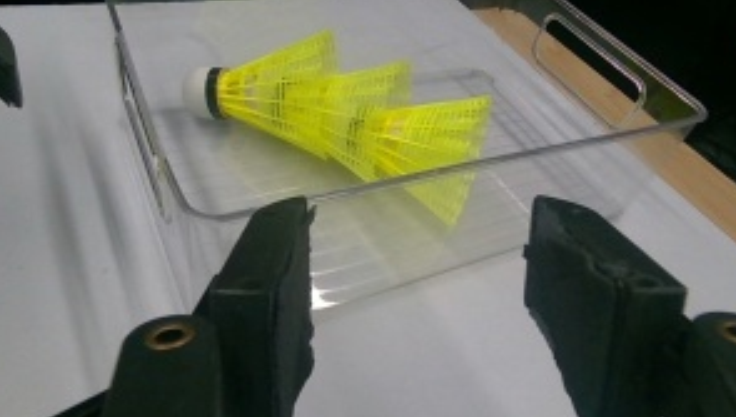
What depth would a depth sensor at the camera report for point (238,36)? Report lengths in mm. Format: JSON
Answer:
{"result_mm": 292}
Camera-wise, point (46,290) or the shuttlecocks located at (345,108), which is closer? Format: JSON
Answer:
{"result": "point (46,290)"}
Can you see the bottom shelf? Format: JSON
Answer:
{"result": false}
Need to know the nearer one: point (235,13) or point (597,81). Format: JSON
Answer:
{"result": "point (235,13)"}
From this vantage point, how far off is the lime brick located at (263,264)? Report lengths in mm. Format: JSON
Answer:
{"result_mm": null}
